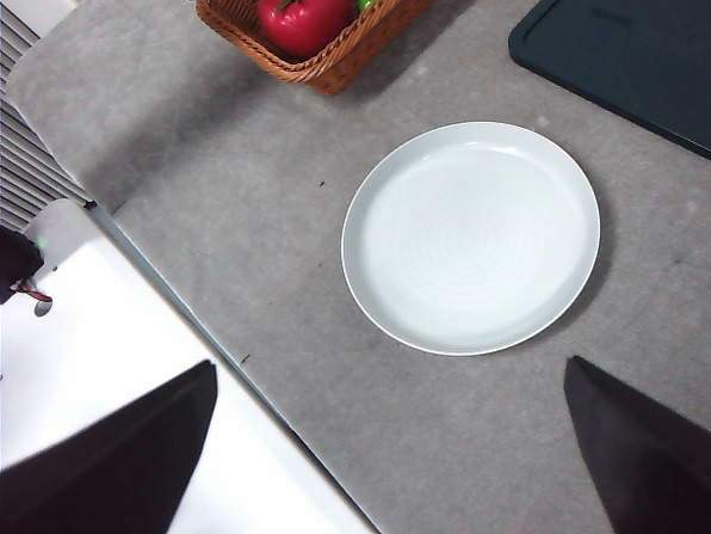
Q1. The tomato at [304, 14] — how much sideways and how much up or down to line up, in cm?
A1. 7.6 centimeters to the left, 9.0 centimeters up

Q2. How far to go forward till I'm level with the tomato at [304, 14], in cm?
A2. 41.5 centimeters

